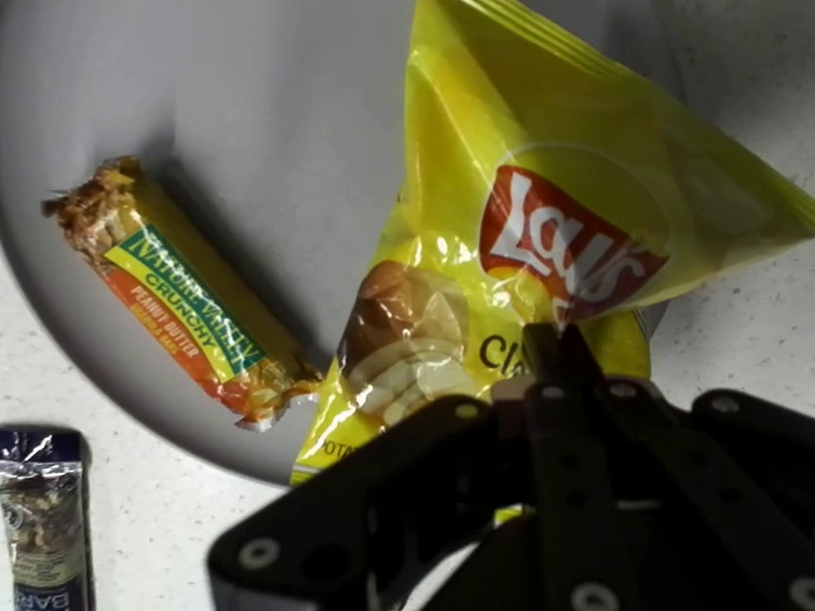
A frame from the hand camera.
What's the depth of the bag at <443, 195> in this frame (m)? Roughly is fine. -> Approximately 0.16 metres.
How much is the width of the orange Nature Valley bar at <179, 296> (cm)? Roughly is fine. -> Something like 4 centimetres.
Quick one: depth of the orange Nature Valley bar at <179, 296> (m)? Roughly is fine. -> Its depth is about 0.24 metres.
